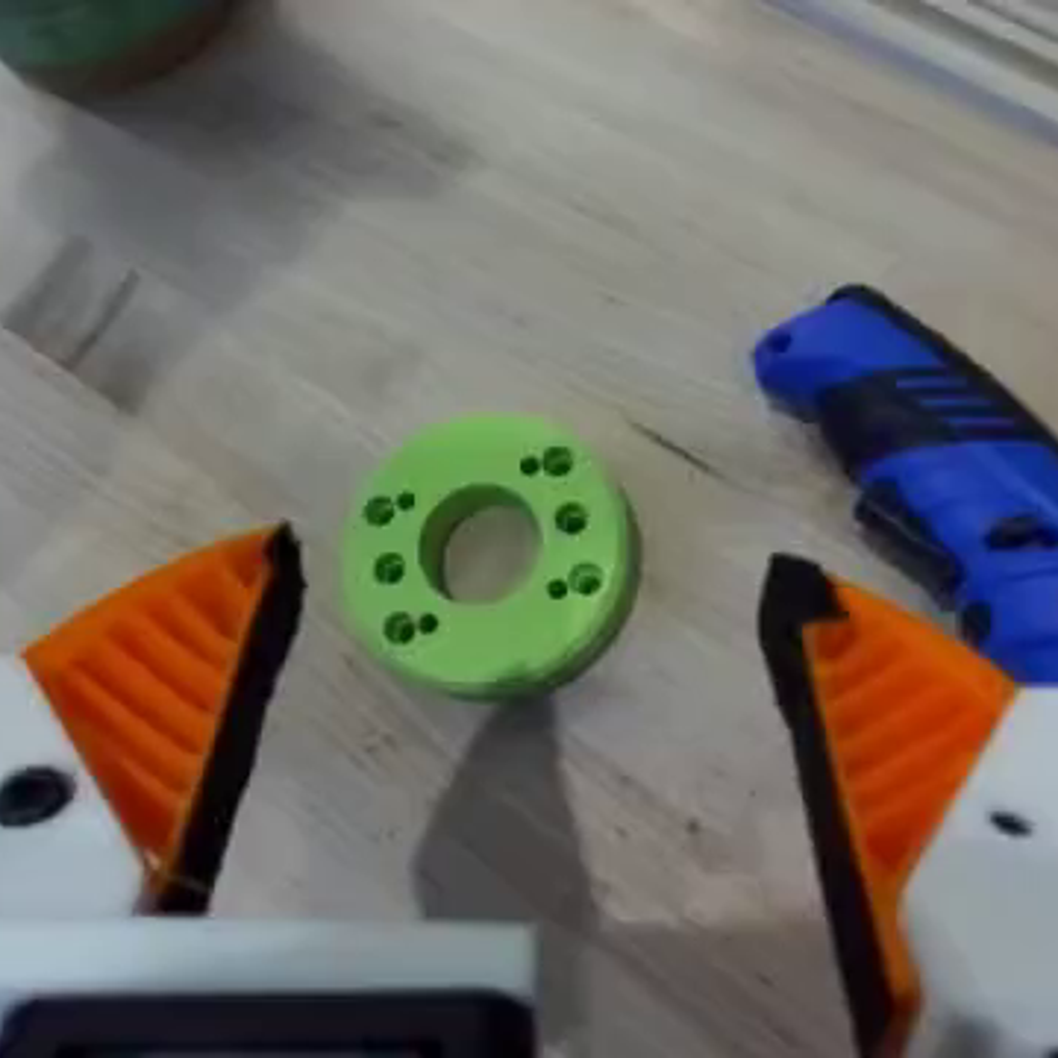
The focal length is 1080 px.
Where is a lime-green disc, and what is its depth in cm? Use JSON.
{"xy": [506, 648], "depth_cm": 30.9}
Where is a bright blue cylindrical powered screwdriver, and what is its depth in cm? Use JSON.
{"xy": [988, 515], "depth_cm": 27.3}
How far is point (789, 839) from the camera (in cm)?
29.4
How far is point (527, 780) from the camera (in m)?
0.315
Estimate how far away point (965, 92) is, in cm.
35.4
